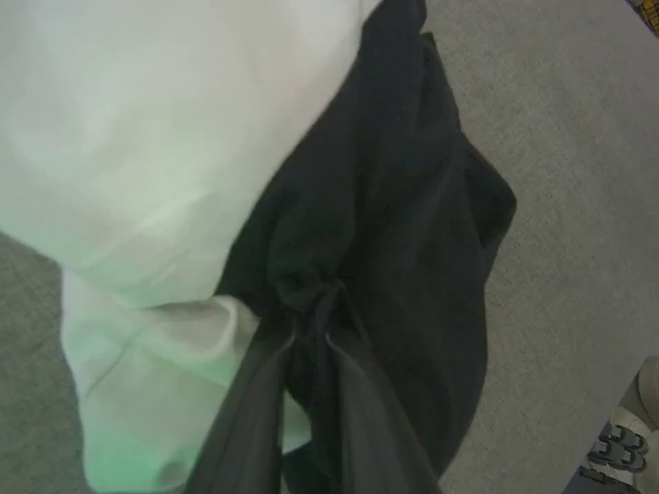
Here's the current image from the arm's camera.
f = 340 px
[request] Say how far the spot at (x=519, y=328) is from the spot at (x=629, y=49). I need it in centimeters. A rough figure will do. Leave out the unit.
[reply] 31
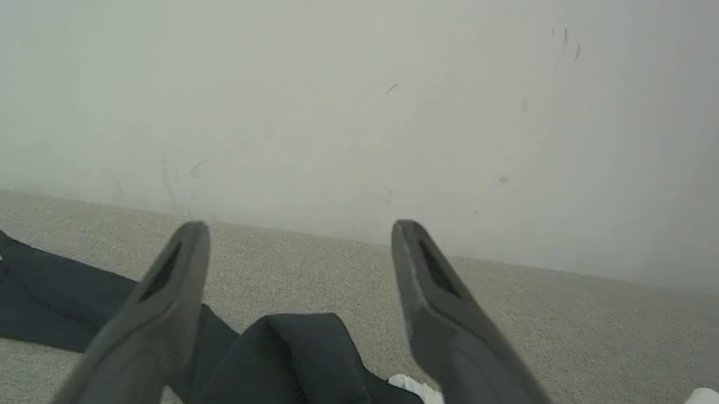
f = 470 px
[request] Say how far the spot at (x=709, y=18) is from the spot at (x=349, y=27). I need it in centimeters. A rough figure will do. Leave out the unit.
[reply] 37
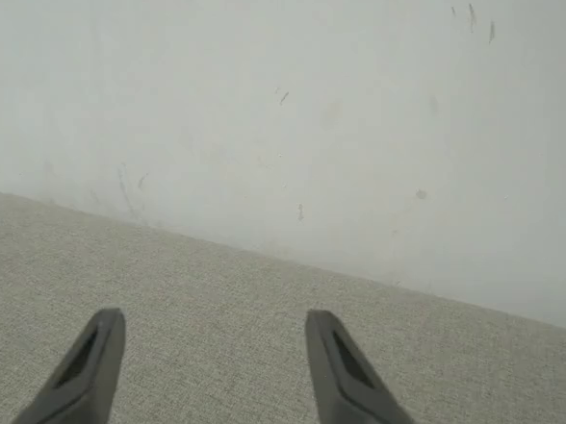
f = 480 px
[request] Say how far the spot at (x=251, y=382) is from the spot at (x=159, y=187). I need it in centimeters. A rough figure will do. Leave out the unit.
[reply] 40
